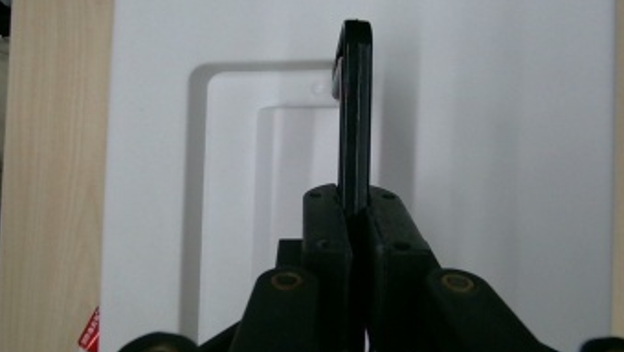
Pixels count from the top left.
The real-world distance between the spot at pixel <413, 279> and the spot at pixel <456, 318> is approximately 1.4 cm.
The camera sees the spot at pixel <85, 288> at a depth of 29.6 cm.
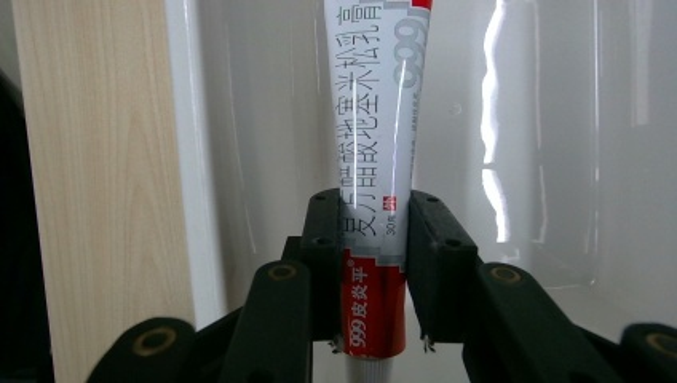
The real-world distance between the spot at pixel <644, 200> and the spot at pixel <594, 272> is approximately 4.9 cm.
The camera sees the spot at pixel <644, 200> at a depth of 19.5 cm.
